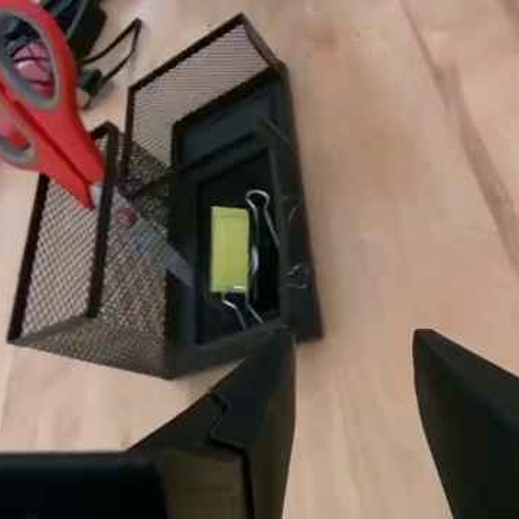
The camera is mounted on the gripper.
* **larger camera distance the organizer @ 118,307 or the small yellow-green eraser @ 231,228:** small yellow-green eraser
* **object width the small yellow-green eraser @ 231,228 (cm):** 2.1
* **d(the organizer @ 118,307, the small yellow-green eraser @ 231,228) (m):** 0.080
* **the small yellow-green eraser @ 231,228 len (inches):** 1.9
